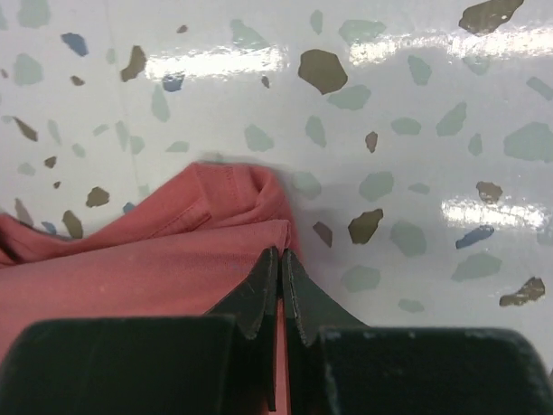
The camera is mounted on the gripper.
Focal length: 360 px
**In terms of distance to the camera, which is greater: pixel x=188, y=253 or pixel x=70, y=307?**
pixel x=70, y=307

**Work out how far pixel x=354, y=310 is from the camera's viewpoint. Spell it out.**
seven inches

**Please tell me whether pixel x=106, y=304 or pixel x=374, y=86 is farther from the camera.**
pixel x=106, y=304

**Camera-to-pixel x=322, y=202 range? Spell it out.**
seven inches

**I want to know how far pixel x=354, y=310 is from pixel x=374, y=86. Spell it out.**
four inches

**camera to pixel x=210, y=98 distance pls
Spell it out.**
seven inches

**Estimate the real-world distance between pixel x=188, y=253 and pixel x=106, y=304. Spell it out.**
three inches

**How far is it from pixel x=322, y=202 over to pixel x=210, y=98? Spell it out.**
three inches

